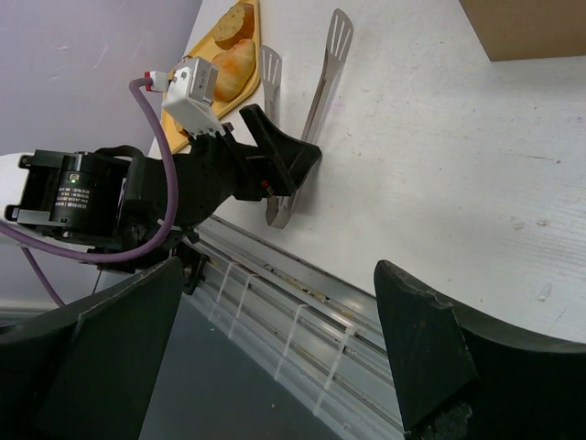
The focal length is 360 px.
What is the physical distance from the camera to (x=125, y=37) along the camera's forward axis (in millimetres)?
755

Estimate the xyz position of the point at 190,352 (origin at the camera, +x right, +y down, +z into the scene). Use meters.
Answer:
(-0.153, 0.190, 0.535)

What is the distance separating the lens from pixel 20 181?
0.292 metres

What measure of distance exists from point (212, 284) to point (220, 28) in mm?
463

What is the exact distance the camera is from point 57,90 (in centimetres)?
70.0

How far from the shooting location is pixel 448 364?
82 millimetres

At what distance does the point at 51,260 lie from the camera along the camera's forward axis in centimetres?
78.1

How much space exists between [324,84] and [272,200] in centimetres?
15.6

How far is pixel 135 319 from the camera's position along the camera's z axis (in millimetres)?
104

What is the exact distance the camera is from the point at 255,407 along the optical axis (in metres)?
0.422

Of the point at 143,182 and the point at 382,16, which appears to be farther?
the point at 382,16

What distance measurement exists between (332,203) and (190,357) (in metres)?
0.320

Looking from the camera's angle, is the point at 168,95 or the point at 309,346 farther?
the point at 309,346

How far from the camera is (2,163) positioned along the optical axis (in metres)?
0.297

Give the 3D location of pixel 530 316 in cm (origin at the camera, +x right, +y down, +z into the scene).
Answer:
(17.3, 6.7, 25.9)

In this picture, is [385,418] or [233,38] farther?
[233,38]

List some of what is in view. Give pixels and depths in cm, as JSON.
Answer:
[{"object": "yellow tray", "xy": [205, 40], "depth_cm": 72.0}]

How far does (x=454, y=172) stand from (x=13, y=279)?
857mm
